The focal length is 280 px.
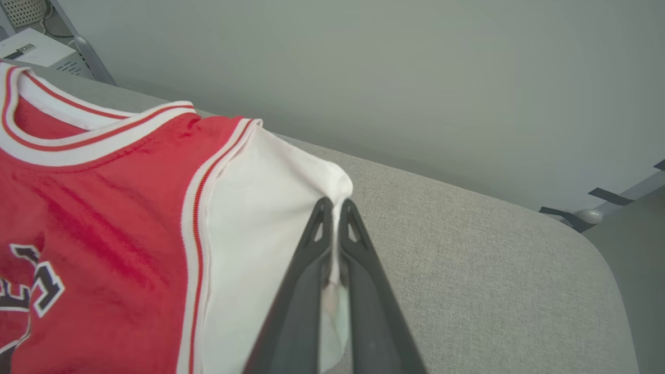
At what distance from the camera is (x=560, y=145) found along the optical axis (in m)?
0.399

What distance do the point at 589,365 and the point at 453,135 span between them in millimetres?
324

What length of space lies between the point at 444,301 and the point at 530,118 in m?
0.294

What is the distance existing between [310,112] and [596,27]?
41.1 centimetres

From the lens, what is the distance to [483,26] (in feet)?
1.035

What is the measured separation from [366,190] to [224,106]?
0.458 m

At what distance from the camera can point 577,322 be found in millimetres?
266

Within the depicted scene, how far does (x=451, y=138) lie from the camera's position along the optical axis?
46.2 centimetres

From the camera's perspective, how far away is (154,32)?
51.6 centimetres

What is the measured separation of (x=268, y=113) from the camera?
0.581 metres

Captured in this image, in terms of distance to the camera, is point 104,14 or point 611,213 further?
point 104,14

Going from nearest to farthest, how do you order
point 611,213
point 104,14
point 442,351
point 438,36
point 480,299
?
point 442,351, point 480,299, point 438,36, point 611,213, point 104,14

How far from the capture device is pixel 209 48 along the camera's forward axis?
0.499 m

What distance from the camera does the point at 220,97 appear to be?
0.600 meters

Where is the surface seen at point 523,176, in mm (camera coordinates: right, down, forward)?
(322, -17, 469)

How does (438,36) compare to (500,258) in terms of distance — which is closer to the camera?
(500,258)

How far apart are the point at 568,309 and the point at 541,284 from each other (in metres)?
0.032

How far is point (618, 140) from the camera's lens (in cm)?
36.0

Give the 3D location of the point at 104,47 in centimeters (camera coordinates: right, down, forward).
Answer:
(-55.0, -33.5, 62.0)

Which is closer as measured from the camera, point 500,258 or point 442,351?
point 442,351

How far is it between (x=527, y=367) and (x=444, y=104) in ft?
1.086

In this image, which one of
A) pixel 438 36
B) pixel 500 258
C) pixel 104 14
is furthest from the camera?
pixel 104 14

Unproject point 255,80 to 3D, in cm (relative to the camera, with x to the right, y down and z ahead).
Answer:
(-14.8, -20.5, 52.0)
